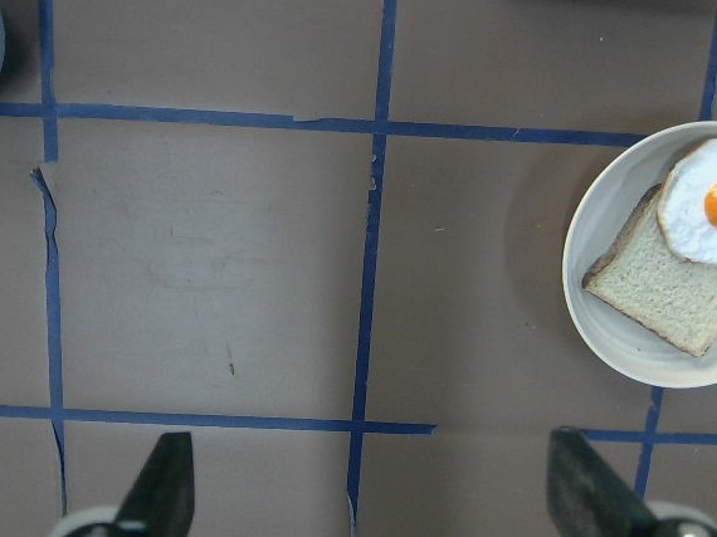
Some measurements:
### Suppose the gripper extends 30 inches forward. Do the fingertips end up beyond the point level with the plate at pixel (628, 347)?
Yes.

### Going sideways, which direction moves the gripper toward the plate at pixel (628, 347): right or left?
right

### Tell me if the bread at pixel (667, 292) is on the left or right side of the fingertips as seen in the image.
right

